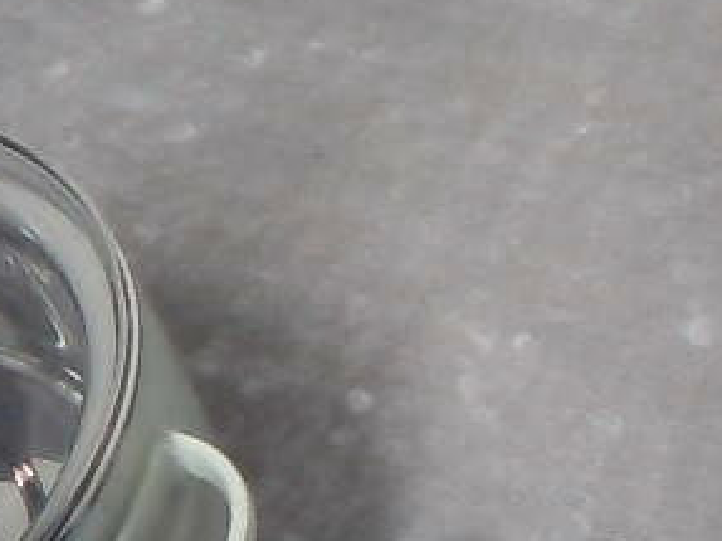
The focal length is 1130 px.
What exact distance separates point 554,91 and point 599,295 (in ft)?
0.460

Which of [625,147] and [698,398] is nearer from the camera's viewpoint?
[698,398]

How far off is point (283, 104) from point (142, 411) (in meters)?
0.314

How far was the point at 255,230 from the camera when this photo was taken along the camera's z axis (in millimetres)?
533

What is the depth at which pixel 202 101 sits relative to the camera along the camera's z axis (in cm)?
60.2

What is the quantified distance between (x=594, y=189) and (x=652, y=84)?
0.276 feet

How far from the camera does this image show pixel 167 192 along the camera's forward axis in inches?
21.94

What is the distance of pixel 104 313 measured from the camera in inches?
12.89

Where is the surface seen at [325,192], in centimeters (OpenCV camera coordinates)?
(-1.6, -3.6, 54.5)

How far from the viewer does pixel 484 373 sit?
0.458m

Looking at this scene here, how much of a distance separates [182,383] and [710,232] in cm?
26.3

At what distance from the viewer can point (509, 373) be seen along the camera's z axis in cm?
45.6

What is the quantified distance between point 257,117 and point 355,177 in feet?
0.230

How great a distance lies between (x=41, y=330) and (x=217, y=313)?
0.377 feet

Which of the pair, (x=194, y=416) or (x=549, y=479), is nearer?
(x=194, y=416)

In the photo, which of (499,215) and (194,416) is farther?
(499,215)

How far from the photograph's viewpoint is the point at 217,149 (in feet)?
1.889

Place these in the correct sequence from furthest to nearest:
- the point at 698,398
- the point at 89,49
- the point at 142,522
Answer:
the point at 89,49, the point at 698,398, the point at 142,522

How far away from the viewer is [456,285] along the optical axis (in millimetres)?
494

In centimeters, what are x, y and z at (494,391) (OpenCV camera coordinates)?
(5.3, 4.8, 45.1)

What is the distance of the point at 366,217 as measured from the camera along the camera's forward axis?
53.1 centimetres

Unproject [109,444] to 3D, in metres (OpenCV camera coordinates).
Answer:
(-0.062, 0.043, 0.290)

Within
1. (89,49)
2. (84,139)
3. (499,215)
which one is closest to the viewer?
(499,215)
